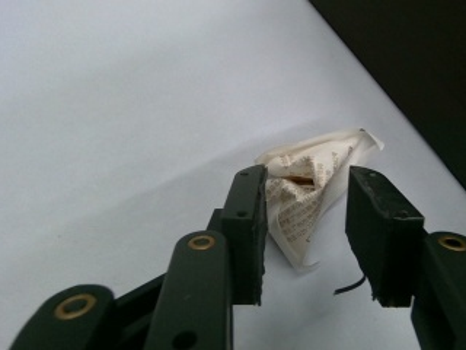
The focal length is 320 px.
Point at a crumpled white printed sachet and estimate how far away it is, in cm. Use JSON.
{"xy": [324, 162], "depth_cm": 9.9}
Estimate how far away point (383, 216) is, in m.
0.07
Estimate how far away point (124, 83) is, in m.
0.13
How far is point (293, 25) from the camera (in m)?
0.15
